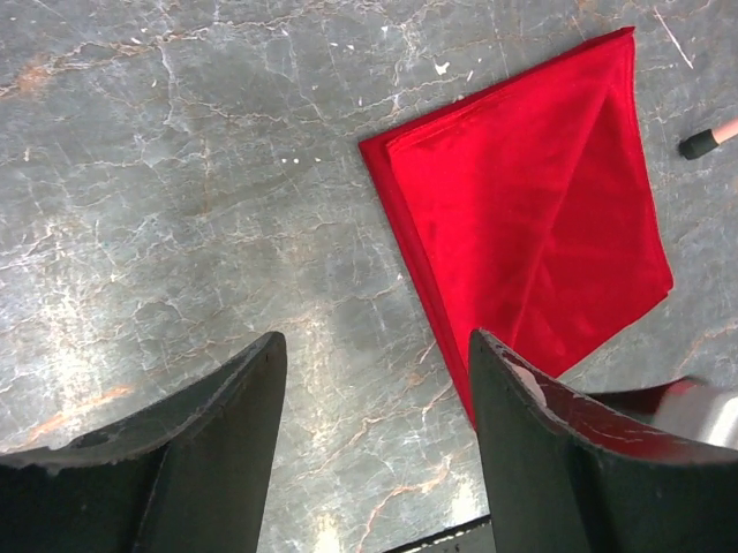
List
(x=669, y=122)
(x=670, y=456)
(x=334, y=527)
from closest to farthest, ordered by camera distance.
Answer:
1. (x=670, y=456)
2. (x=334, y=527)
3. (x=669, y=122)

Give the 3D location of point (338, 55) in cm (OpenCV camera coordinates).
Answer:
(-1.8, -13.4, 30.1)

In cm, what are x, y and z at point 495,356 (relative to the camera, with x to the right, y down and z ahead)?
(3.0, 1.9, 11.7)

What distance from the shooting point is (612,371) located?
1.467ft

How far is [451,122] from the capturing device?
332mm

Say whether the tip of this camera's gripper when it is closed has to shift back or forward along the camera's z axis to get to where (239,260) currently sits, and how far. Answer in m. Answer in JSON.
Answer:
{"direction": "forward", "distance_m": 0.149}

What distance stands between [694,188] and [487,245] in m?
0.240

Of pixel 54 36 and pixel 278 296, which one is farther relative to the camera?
pixel 278 296

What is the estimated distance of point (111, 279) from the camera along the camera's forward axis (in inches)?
10.74

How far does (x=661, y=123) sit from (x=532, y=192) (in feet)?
0.509

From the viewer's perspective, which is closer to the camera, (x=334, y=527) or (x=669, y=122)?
(x=334, y=527)

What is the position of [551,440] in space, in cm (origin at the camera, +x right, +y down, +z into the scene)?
(2.8, 2.6, 7.6)

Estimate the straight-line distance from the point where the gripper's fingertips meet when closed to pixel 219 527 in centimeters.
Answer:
7.2

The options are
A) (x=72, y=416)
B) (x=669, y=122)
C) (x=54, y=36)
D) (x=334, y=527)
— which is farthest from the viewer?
(x=669, y=122)

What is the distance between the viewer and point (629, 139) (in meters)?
0.399

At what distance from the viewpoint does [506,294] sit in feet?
1.231

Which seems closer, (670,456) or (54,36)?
(670,456)

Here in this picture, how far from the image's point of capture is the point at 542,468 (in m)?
0.081

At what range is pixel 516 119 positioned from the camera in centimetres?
35.0

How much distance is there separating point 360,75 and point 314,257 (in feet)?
0.383

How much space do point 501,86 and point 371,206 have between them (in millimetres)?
126

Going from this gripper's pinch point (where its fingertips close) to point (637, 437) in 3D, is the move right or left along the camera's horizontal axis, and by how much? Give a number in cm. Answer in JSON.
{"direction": "right", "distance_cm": 3.8}

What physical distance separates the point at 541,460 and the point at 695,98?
47.7cm

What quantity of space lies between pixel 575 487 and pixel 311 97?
27.6 centimetres

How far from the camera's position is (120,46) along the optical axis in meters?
0.257

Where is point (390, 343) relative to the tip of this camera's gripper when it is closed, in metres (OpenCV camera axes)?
(0.013, 0.028, 0.199)

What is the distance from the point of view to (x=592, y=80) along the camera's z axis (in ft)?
1.200
